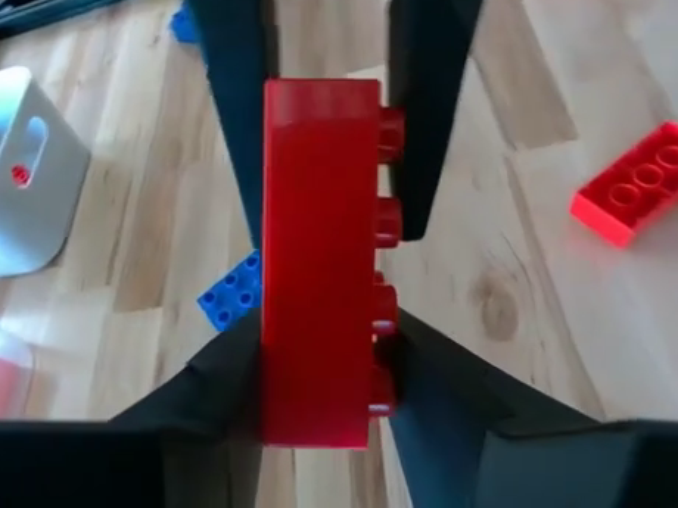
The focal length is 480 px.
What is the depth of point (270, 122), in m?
0.082
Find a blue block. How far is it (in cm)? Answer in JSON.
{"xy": [232, 295], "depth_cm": 27.4}
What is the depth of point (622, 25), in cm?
30.7
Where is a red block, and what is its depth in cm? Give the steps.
Location: (663, 168)
Opposite edges: (627, 154), (669, 206)
Size in the image = √((669 - 627)² + (206 - 154)²) = 67 px
True size ≈ 3.3 cm
Depth = focal length · true size / size in the image = 480 · 3.3 / 67 = 23.6 cm
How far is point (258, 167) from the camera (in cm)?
10.0
